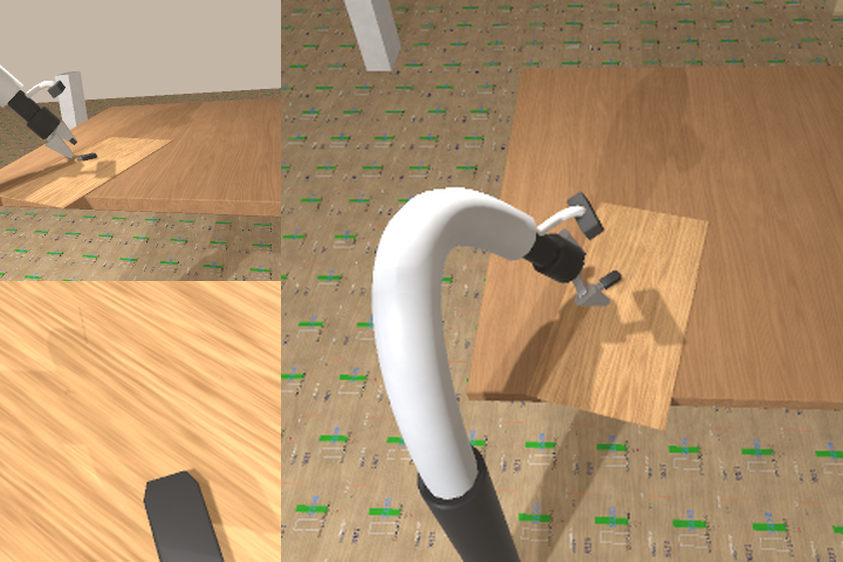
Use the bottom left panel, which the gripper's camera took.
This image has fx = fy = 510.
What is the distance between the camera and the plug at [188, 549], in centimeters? approximately 15.4 cm
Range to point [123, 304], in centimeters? approximately 21.3 cm
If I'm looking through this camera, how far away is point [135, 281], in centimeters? approximately 21.8 cm
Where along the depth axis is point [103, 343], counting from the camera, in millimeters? approximately 205 mm
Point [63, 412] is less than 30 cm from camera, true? yes
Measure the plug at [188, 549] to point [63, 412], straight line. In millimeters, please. approximately 71 mm
